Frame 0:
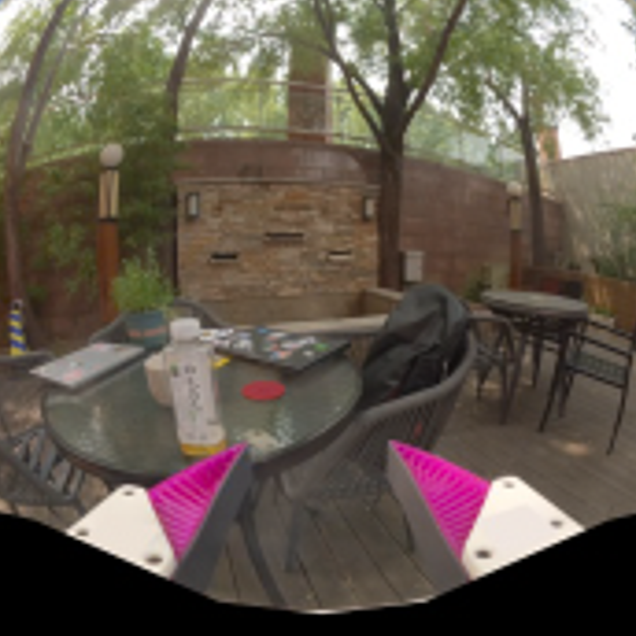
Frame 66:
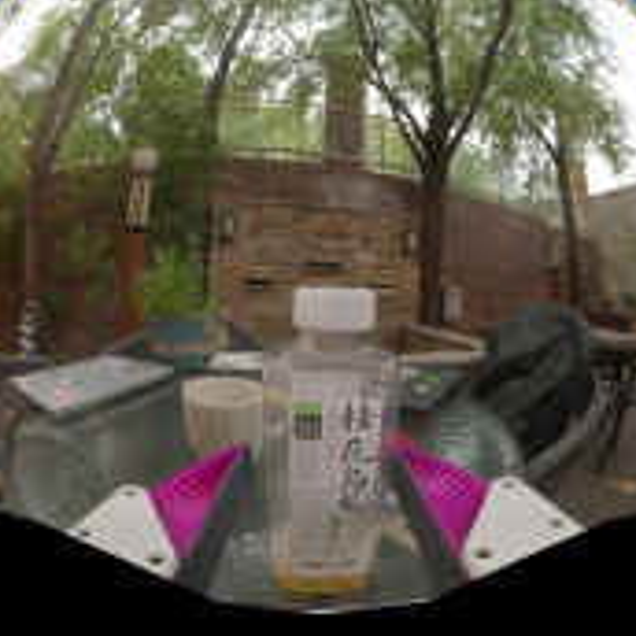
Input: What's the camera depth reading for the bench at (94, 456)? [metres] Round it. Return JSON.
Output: {"answer_m": 0.3}
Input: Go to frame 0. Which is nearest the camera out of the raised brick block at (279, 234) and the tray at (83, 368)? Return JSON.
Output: {"answer": "tray"}
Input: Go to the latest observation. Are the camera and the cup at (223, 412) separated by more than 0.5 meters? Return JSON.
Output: {"answer": false}
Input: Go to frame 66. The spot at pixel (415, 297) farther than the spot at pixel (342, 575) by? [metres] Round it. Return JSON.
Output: {"answer_m": 3.6}
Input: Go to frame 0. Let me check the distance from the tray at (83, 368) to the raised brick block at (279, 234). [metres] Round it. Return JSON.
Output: {"answer_m": 3.1}
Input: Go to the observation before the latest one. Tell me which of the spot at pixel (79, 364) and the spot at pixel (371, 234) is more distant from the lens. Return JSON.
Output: {"answer": "spot at pixel (371, 234)"}
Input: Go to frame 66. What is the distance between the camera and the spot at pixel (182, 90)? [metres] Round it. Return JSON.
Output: {"answer_m": 2.5}
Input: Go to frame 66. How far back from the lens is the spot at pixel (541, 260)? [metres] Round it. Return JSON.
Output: {"answer_m": 4.4}
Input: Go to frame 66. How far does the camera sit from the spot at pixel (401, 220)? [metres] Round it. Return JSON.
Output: {"answer_m": 3.7}
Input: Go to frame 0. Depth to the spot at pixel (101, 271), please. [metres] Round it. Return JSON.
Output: {"answer_m": 2.3}
